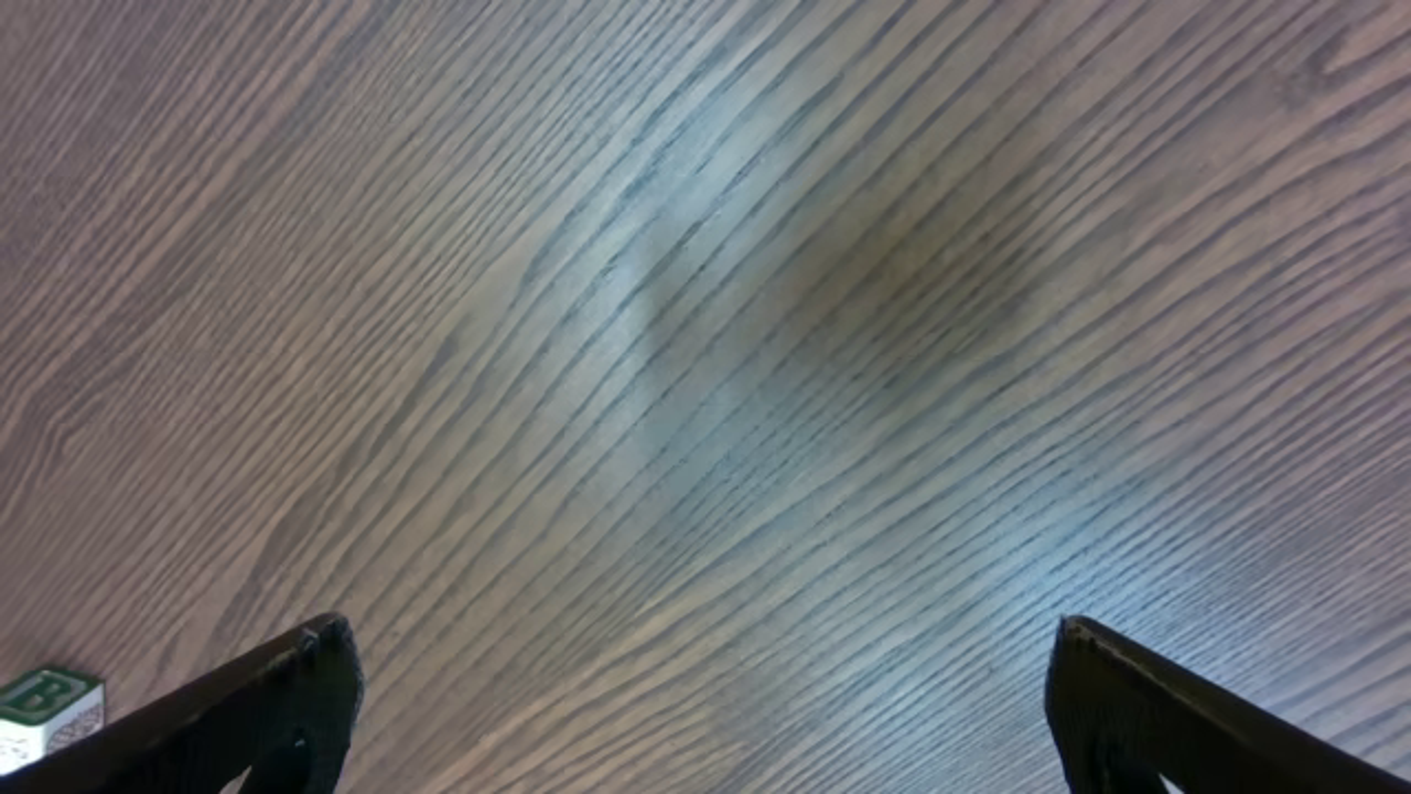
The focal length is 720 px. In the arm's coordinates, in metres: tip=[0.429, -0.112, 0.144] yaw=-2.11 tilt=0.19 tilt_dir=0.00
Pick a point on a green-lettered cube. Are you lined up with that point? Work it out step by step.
Green-lettered cube: at (51, 702)
Where the gripper would land: (746, 382)
Offset right in the image ≈ -0.287 m
Offset up in the image ≈ -0.146 m
Image right, in the arm's axes = (cos(yaw), sin(yaw)) = (cos(-2.11), sin(-2.11)) = (-0.513, -0.858)
Image up, in the arm's axes = (-sin(yaw), cos(yaw)) = (0.858, -0.513)
Move = offset right × image right + offset up × image up = -0.287 × (-0.513, -0.858) + (-0.146) × (0.858, -0.513) = (0.022, 0.321) m
Goal = tip + move = (0.429, -0.112) + (0.022, 0.321) = (0.451, 0.209) m
Length of the move = √(0.022² + 0.321²) = 0.322 m
Lined up (within 0.02 m)? 0.322 ≥ 0.02, so no
